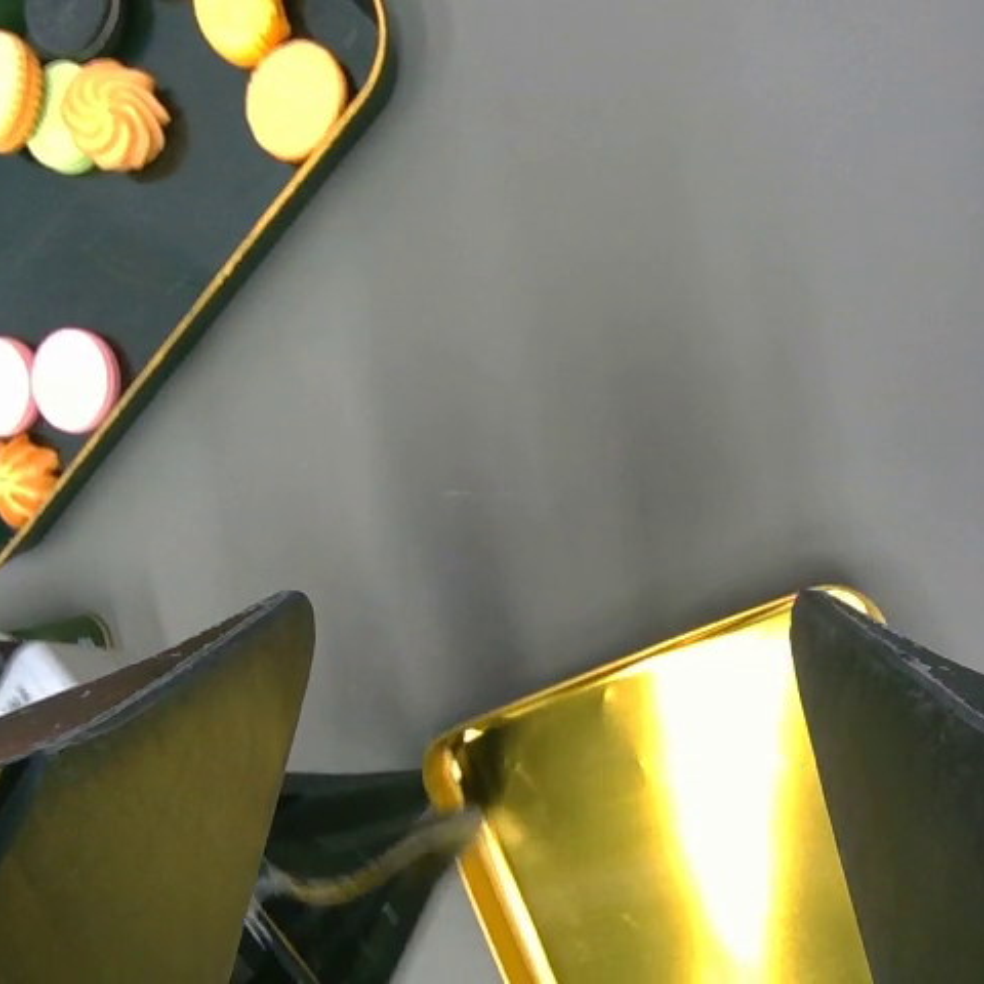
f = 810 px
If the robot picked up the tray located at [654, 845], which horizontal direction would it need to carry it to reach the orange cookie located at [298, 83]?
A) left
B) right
A) left
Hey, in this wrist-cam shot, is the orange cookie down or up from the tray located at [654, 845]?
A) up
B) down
A) up
